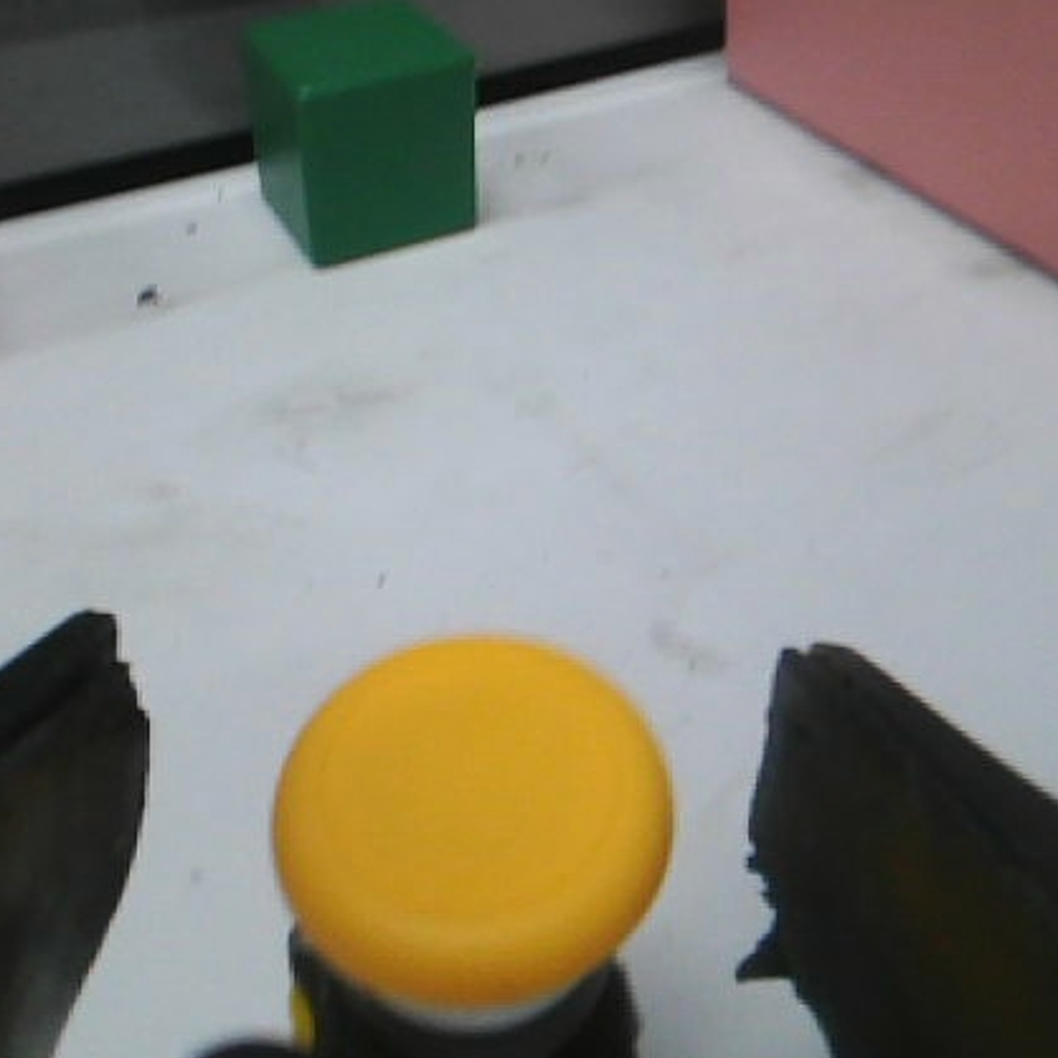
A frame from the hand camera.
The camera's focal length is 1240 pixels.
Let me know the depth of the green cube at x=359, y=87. 31.0 cm.
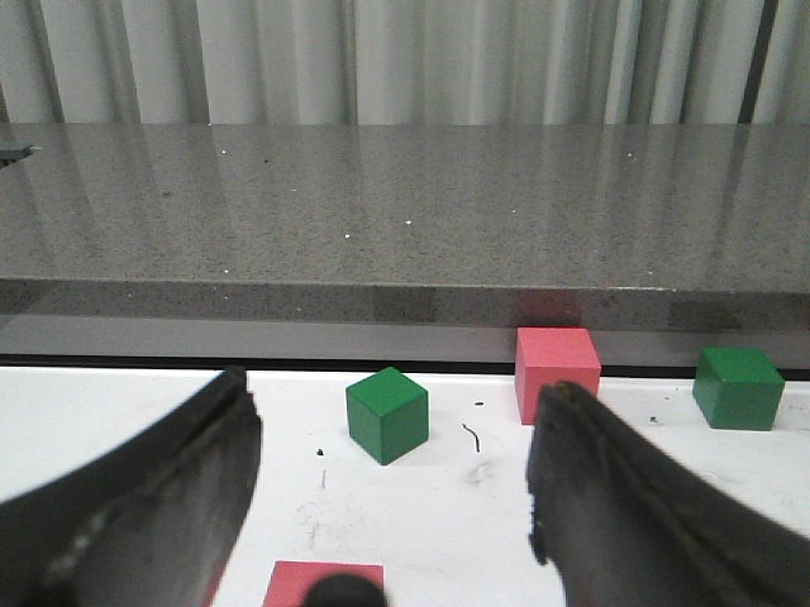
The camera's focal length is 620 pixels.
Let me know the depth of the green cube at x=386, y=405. 47.3 cm.
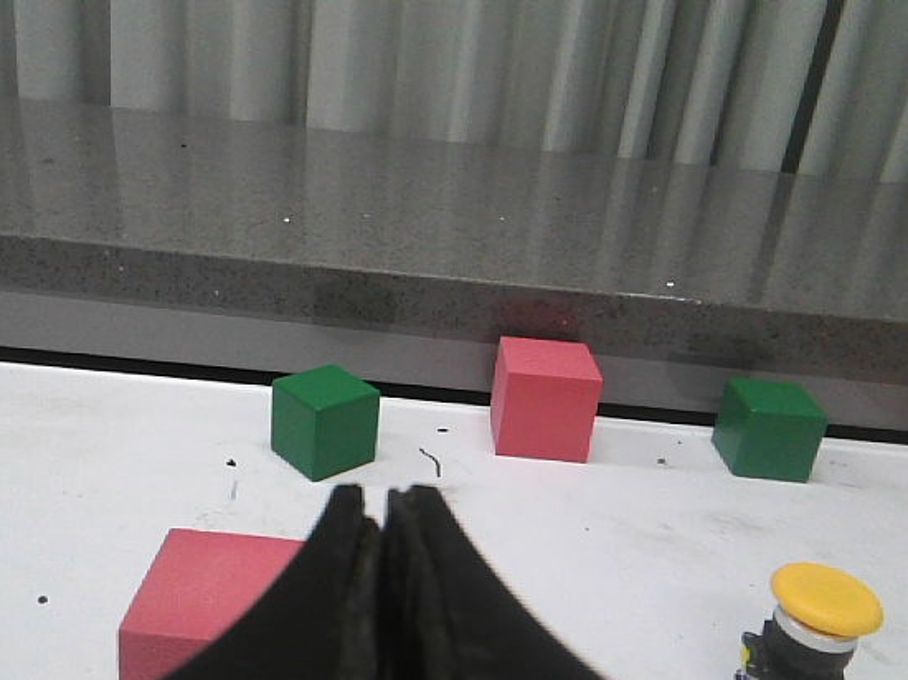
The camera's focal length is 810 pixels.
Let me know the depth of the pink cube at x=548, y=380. 50.4 cm.
